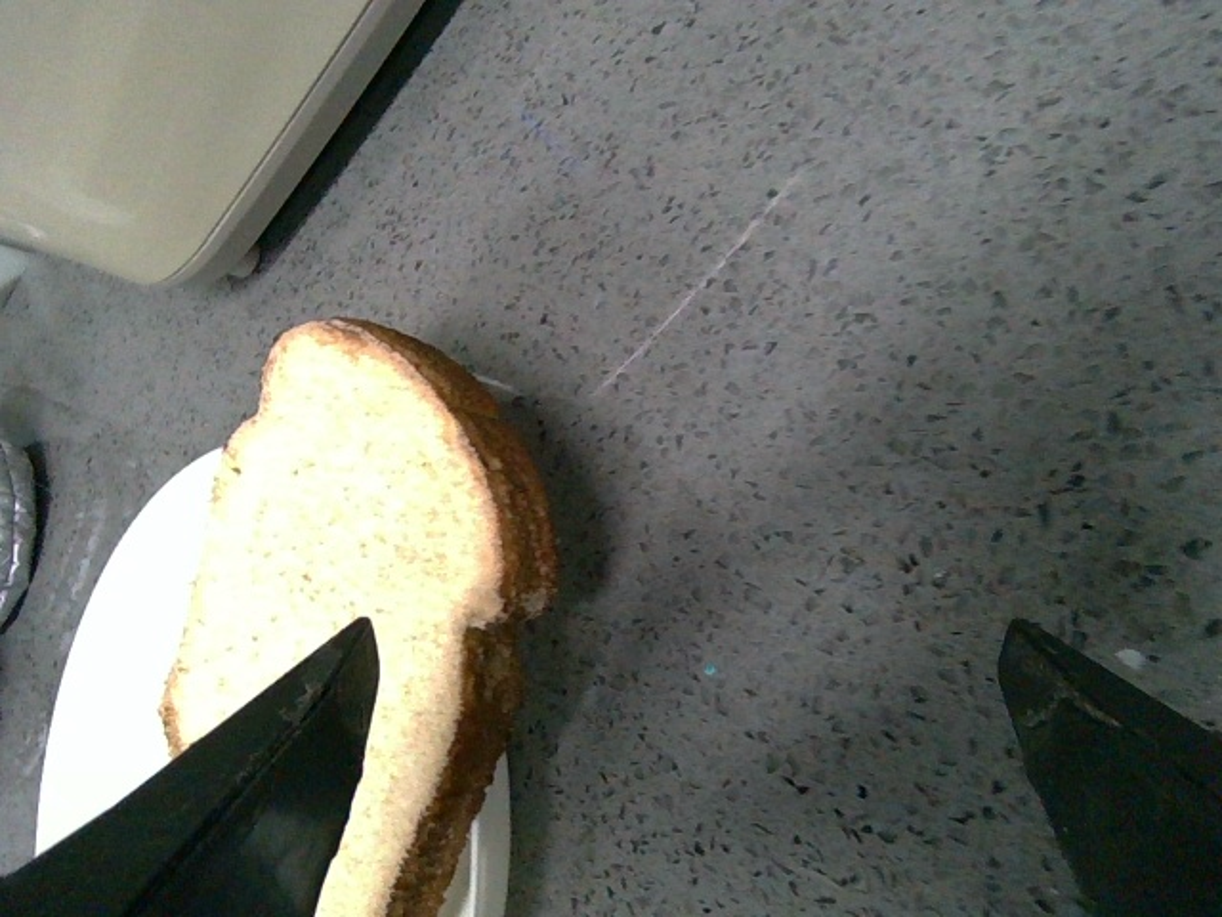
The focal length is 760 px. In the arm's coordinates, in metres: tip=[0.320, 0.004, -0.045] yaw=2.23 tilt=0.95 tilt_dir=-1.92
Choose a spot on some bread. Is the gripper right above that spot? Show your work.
Bread: pixel (363, 537)
Where the gripper would land: (799, 643)
Gap right in the image: about -0.072 m
Gap up in the image: about 0.019 m
Image right, in the arm's axes = (cos(yaw), sin(yaw)) = (cos(2.23), sin(2.23)) = (-0.612, 0.790)
Image up, in the arm's axes = (-sin(yaw), cos(yaw)) = (-0.790, -0.612)
Move = gap right * image right + gap up * image up = -0.072 * (-0.612, 0.790) + 0.019 * (-0.790, -0.612) = (0.029, -0.069) m
Target = tip + move = (0.320, 0.004) + (0.029, -0.069) = (0.349, -0.065) m
Length of the move = sqrt(0.029^2 + (-0.069)^2) = 0.075 m
Lined up (within 0.02 m)? 0.075 >= 0.02, so no
